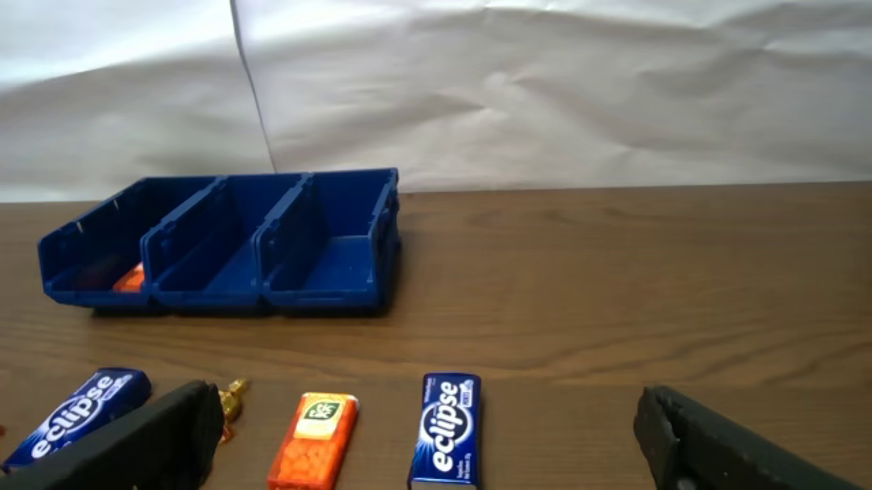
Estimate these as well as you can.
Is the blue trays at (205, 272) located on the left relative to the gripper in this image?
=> Yes.
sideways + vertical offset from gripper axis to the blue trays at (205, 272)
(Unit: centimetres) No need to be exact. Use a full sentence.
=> Aligning the claw with the blue trays at (205, 272) in the gripper's frame takes 23 cm to the left and 15 cm down.
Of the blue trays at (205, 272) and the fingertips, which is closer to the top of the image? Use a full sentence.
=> The blue trays at (205, 272) is closer to the top edge than the fingertips.
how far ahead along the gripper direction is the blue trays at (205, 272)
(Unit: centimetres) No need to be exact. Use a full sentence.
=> The remaining forward travel before the fingers are even with the blue trays at (205, 272) is 30 cm.
